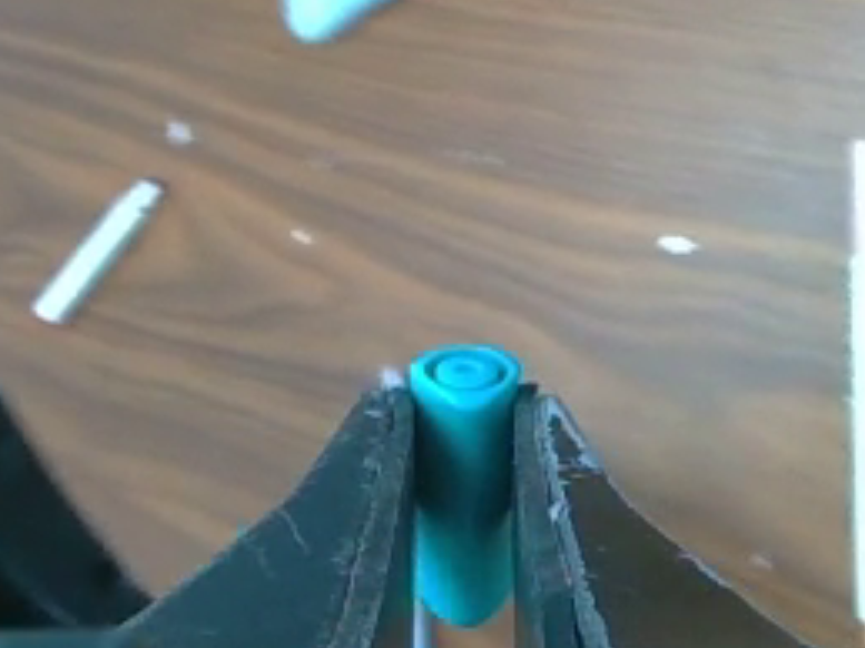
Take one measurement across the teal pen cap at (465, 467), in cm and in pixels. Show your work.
Actual size ≈ 3.3 cm
Opposite edges: (465, 345), (465, 626)
Size in pixels = 626 − 345 = 281 px
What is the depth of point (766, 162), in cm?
35.3
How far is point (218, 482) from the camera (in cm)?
46.8
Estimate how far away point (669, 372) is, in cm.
36.1
